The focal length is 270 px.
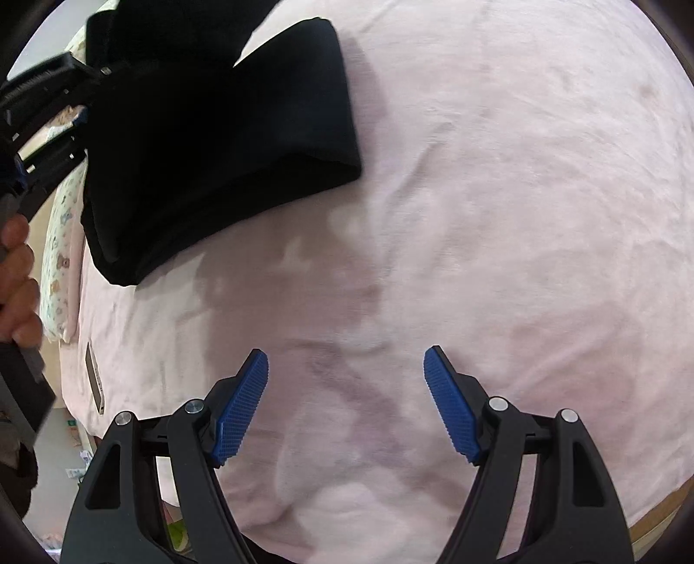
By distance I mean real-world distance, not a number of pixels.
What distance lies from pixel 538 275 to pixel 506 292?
0.02 meters

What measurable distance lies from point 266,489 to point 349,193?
195mm

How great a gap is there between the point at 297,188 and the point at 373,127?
57 mm

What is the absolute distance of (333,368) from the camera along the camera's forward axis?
0.415 ft

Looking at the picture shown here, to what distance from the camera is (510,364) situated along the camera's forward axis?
0.313ft

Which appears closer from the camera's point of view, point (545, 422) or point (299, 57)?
point (545, 422)

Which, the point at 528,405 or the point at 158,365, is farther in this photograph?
the point at 158,365

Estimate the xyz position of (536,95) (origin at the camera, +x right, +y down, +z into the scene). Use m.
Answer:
(0.110, -0.109, 0.097)

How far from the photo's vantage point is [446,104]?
4.69 inches

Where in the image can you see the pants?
(217, 143)

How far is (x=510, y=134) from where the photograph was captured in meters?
0.10

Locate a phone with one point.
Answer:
(94,378)

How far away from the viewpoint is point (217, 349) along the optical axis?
159mm

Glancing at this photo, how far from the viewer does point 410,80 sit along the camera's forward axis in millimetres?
130

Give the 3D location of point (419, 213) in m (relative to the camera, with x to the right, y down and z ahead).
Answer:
(0.033, -0.032, 0.119)

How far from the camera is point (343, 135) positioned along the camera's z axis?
0.13 meters

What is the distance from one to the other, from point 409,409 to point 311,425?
0.177 ft

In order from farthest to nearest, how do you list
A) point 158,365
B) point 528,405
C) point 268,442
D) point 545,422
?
1. point 158,365
2. point 268,442
3. point 528,405
4. point 545,422

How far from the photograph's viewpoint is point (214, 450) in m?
0.06
